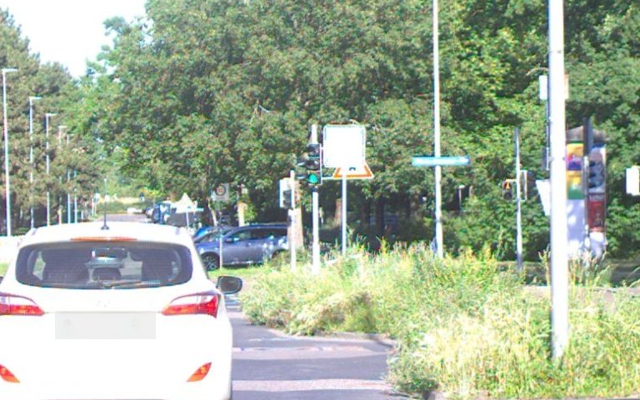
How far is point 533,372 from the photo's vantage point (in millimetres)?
23652

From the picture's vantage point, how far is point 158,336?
62.1 feet

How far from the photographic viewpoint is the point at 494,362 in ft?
78.8

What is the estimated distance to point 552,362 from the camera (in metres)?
23.6

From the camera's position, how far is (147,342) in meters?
18.9

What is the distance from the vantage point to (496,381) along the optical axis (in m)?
23.9

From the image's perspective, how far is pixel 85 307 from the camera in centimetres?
1892
